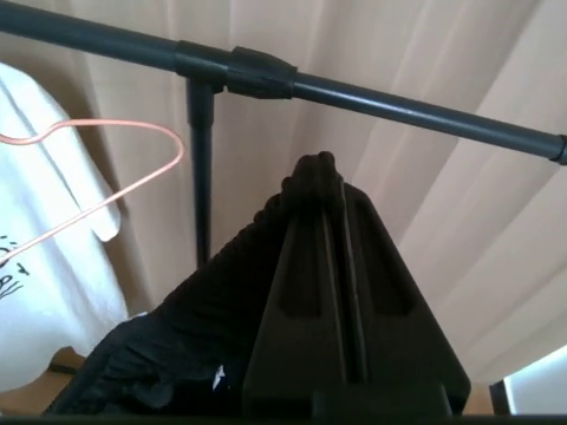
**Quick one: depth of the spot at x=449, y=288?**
93.4 centimeters

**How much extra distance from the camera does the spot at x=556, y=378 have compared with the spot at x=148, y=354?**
87.7 centimeters

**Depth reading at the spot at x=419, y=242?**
82.0 centimeters

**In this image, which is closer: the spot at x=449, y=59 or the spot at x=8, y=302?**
the spot at x=449, y=59

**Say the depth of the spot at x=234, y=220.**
87.2 centimeters

